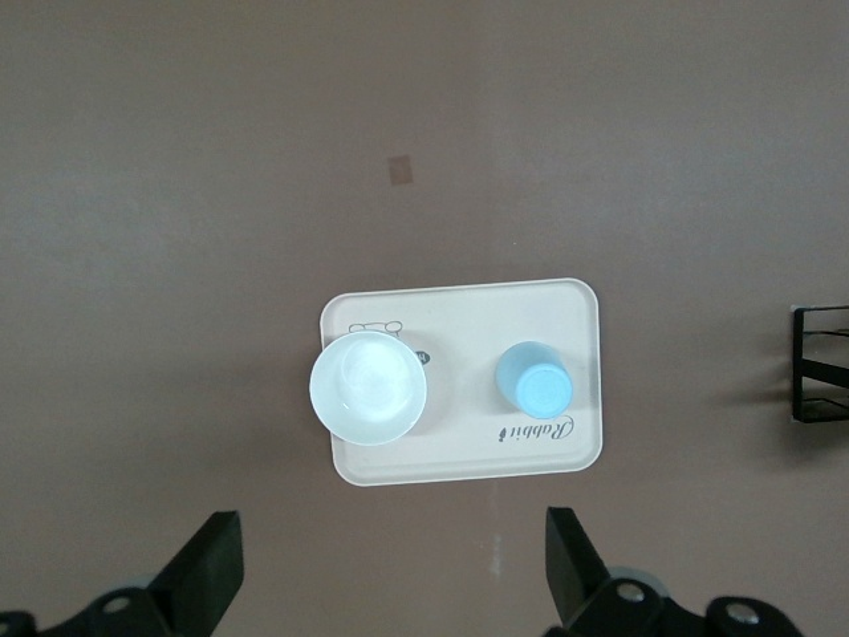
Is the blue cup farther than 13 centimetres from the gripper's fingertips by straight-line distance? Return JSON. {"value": true}
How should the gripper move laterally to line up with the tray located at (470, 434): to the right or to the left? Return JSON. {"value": "right"}
